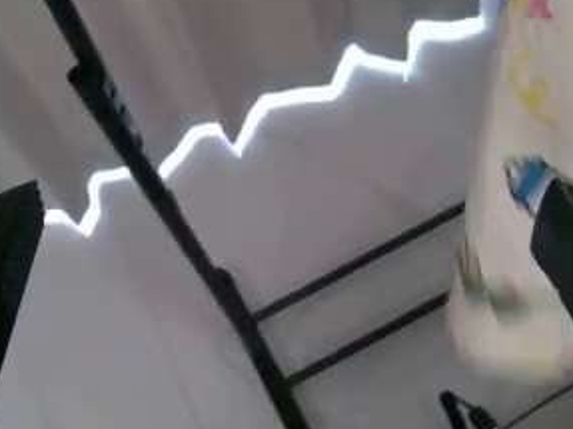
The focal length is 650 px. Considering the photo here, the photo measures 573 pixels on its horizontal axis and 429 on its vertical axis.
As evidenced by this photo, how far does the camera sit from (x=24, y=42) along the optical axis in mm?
1054

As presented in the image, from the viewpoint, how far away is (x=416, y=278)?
1.181 metres

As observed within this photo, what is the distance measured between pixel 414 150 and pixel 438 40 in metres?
0.289

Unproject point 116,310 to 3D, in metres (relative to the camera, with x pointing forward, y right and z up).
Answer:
(1.181, -0.317, -0.178)

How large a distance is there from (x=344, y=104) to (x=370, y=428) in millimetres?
651

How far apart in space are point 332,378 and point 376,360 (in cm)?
8.0

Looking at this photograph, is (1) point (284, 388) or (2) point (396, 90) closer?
(1) point (284, 388)

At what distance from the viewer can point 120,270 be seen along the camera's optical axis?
122.2 cm

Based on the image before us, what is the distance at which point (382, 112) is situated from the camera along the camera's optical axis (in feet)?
4.439

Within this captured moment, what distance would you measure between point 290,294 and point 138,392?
0.318 meters

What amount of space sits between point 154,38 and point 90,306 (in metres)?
0.508

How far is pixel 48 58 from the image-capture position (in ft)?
3.584

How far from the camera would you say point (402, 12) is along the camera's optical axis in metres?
1.419

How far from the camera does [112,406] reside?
3.598ft

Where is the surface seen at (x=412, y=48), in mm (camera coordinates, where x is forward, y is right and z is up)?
(1429, 267, 357)

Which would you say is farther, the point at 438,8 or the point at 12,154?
the point at 438,8

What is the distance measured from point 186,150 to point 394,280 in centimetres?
49.6

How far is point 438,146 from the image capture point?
1.309 m

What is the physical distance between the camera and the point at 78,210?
4.221 feet

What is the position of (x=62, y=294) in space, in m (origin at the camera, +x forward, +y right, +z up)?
(1.204, -0.428, -0.153)

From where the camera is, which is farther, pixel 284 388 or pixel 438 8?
pixel 438 8
